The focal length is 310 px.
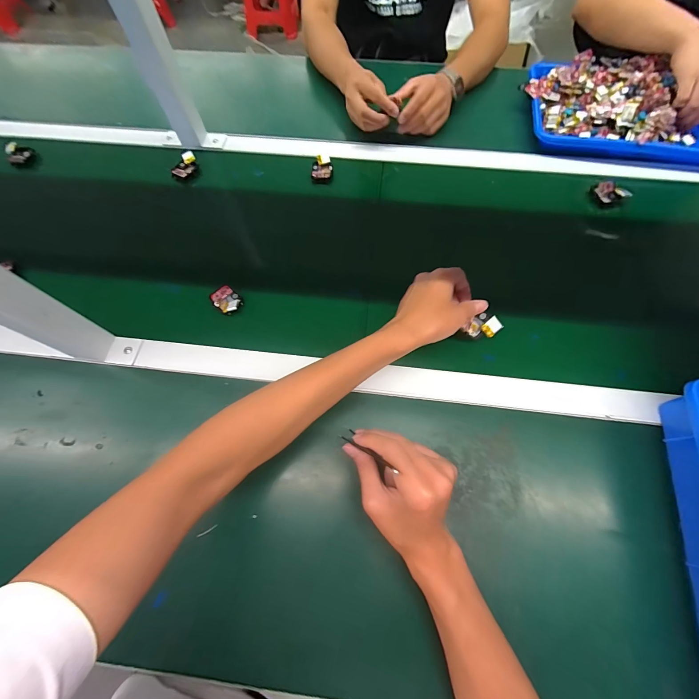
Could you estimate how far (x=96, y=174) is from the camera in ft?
2.261

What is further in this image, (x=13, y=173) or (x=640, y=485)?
(x=13, y=173)

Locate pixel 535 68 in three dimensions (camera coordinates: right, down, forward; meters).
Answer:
(0.375, -0.566, 0.627)

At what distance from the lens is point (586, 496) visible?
35.2 cm

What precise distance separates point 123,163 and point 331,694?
101.0 centimetres

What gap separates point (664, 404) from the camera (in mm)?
383

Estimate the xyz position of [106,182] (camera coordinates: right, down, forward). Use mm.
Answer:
(-554, -382, 711)

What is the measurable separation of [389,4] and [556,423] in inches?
40.23

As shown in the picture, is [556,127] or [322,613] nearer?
[322,613]

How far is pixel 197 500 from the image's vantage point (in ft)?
0.831

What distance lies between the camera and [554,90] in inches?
23.53

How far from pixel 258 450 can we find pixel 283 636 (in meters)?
0.248

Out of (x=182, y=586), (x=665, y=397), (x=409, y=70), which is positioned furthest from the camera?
(x=409, y=70)

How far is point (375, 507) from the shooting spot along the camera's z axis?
30.0cm

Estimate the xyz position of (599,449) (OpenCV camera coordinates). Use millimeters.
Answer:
(297, 119, 370)

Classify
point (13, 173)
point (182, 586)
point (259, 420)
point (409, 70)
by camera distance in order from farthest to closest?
point (409, 70)
point (13, 173)
point (182, 586)
point (259, 420)

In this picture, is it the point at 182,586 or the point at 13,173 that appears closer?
the point at 182,586

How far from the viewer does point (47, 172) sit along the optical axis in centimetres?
62.0

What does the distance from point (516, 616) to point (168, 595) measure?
36.4 centimetres

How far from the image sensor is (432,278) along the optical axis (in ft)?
1.159

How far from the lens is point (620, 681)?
0.956 ft

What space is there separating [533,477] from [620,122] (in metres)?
0.645

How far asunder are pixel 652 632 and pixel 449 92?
798mm
